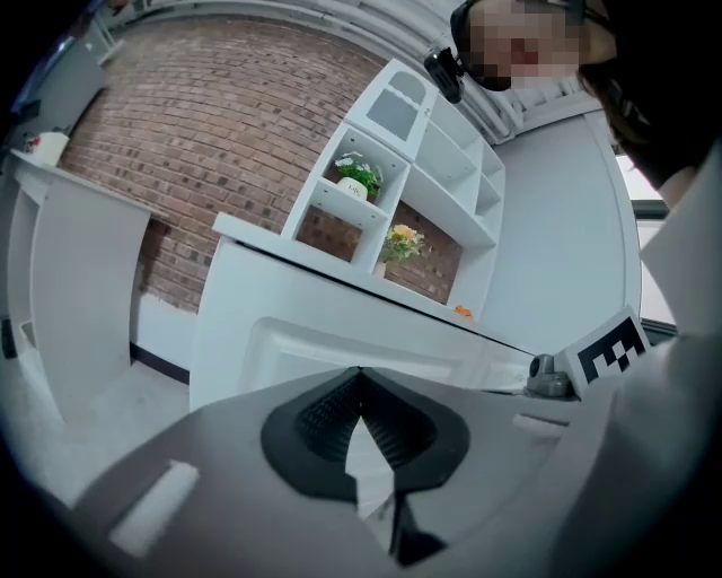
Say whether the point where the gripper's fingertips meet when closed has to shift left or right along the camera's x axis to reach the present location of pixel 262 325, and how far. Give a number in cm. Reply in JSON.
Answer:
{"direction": "left", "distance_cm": 9.1}

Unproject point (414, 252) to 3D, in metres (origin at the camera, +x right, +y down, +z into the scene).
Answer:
(0.244, -0.160, 0.757)

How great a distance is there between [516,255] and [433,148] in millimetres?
885

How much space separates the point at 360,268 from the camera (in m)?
0.608

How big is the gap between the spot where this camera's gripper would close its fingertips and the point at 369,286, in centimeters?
7.3

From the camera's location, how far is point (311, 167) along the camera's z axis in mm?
710

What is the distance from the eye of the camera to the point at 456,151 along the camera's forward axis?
2.230 feet

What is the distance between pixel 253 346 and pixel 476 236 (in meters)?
1.096

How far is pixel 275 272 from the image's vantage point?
127mm

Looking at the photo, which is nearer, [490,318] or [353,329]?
[353,329]

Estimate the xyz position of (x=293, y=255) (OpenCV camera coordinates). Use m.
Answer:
(-0.055, -0.025, 0.132)

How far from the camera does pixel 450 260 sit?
1119 millimetres

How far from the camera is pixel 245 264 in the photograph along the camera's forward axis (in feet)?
0.388

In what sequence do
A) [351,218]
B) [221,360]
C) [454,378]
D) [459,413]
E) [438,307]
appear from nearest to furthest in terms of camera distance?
1. [459,413]
2. [221,360]
3. [438,307]
4. [454,378]
5. [351,218]

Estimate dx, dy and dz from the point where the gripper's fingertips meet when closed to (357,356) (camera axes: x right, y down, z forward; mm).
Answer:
(-12, 16, 53)

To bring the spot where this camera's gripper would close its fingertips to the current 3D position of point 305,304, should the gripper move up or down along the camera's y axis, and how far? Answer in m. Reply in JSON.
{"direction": "up", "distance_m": 0.039}

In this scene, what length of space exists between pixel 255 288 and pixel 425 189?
0.791m

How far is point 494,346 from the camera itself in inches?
10.56

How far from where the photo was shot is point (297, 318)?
0.139 metres

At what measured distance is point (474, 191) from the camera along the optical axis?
2.384 ft

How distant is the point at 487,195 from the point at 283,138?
120.3 centimetres

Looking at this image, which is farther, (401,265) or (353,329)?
(401,265)

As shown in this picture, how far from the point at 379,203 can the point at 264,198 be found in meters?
0.509

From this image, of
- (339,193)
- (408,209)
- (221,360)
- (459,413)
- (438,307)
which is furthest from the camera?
(408,209)

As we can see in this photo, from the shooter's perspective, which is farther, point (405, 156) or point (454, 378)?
point (405, 156)

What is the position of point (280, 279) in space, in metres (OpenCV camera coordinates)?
(-0.065, -0.006, 0.129)

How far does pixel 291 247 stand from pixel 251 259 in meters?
0.034
